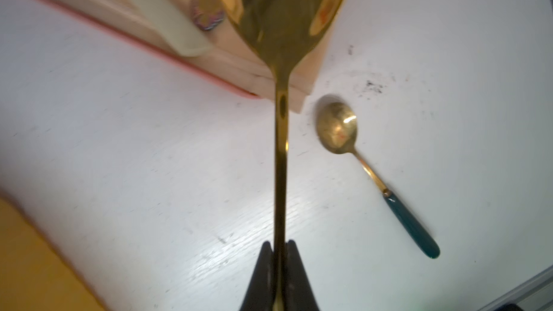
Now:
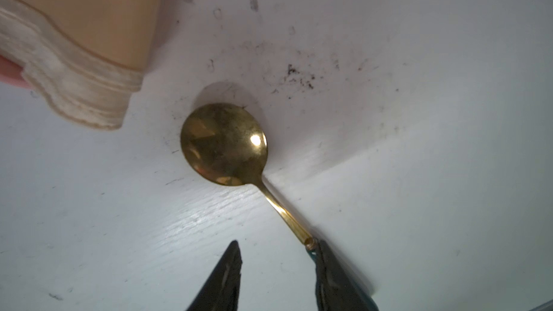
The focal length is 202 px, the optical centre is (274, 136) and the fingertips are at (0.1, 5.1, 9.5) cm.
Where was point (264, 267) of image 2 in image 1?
[353, 216]
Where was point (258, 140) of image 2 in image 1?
[354, 124]
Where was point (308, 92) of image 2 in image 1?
[378, 95]
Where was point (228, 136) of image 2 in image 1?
[337, 121]
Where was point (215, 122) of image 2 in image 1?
[333, 113]
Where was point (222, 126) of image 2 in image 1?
[334, 116]
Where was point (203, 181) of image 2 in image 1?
[319, 152]
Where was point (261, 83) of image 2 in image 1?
[353, 92]
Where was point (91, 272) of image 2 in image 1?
[246, 220]
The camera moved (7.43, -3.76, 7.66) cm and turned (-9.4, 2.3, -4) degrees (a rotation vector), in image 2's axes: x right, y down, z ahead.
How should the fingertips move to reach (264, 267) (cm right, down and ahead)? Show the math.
Match in image 1: (353, 216)
Lens distortion: small
Corrected for the turn = (353, 216) rotated by (9.4, -2.3, 4) degrees = (336, 184)
Shift in y = 184 - 267 = -83 px
Pixels from centre = 184 - 136 = 48 px
Depth = (focal length · move down - pixels from centre · move ahead) / shift = (202 · (-3.76) - 48 · 7.66) / (-83) = (-759.52 - 367.68) / (-83) = -1127.2 / (-83) = 13.6 cm
Right of the camera ≈ -0.7 cm
Down from the camera ≈ 8.2 cm
From the fingertips = (right, down, depth) - fingertips = (-0.7, 8.2, 13.6) - (0.1, 5.1, 9.5) = (-0.8, 3.1, 4.1) cm
If I closed now, would that point be between the fingertips? no
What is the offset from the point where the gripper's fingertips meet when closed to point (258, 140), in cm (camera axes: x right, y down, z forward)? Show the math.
Match in image 1: (354, 124)
Lens distortion: small
Corrected for the turn = (354, 124) rotated by (9.4, -2.3, 4) degrees = (348, 96)
Shift in x = 348 - 258 = 90 px
Pixels from centre = 348 - 274 = 74 px
Depth = (focal length · move right - pixels from centre · move ahead) / shift = (202 · 7.43 - 74 · 7.66) / 90 = (1500.86 - 566.84) / 90 = 934.02 / 90 = 10.4 cm
Right of the camera = (x - centre x) · depth / focal length = (258 - 274) · 10.4 / 202 = -0.8 cm
Down from the camera = (y - centre y) · depth / focal length = (140 - 136) · 10.4 / 202 = 0.2 cm
From the fingertips = (right, down, depth) - fingertips = (-0.8, 0.2, 10.4) - (0.1, 5.1, 9.5) = (-0.9, -4.9, 0.9) cm
If I closed now, would that point be between the fingertips? no
